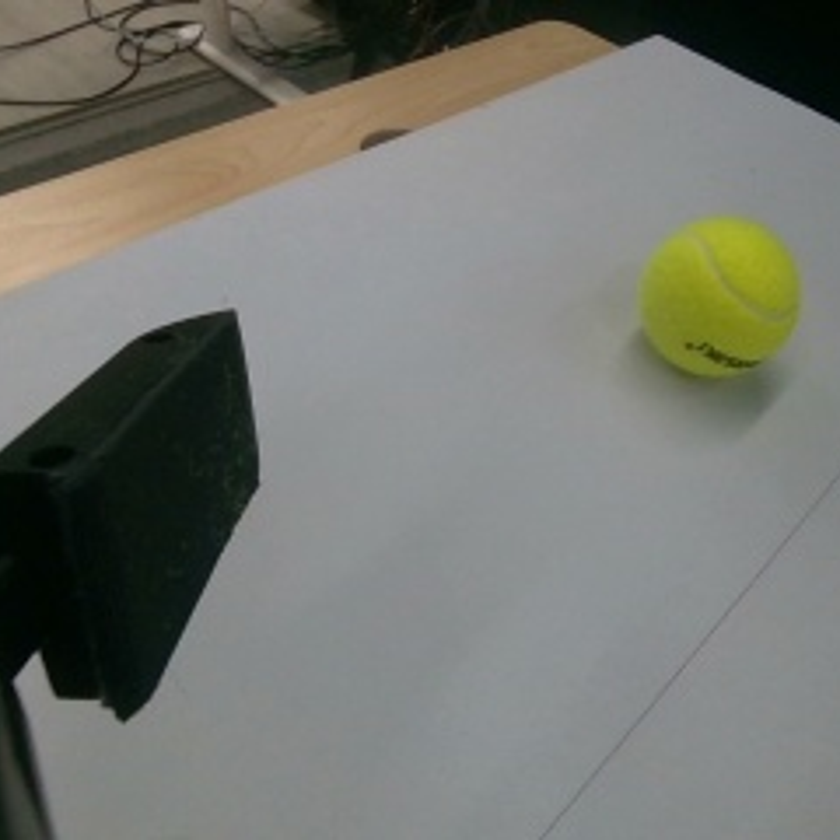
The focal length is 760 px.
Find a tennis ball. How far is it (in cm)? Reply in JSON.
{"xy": [719, 295], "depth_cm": 29.1}
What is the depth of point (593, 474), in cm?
29.0
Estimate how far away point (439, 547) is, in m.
0.258
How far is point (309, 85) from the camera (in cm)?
181.3
